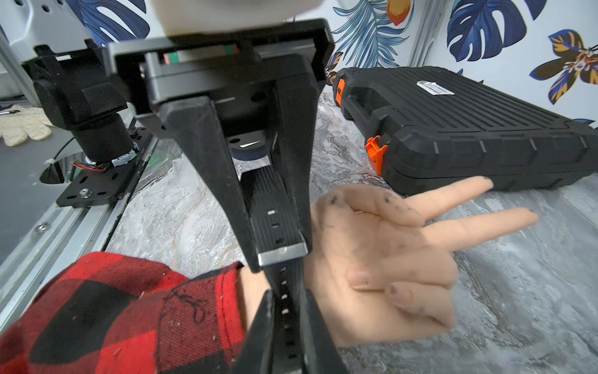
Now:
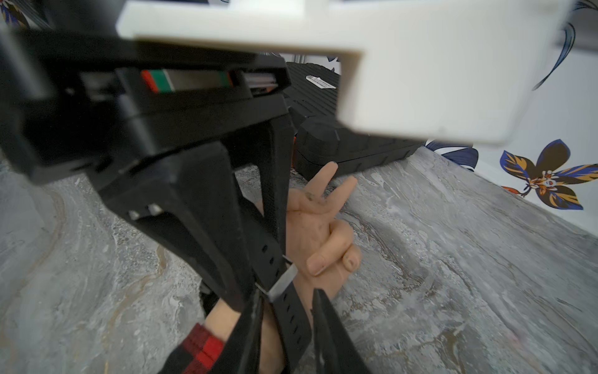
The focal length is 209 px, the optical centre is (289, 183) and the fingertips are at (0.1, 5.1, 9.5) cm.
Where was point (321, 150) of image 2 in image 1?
[412, 161]
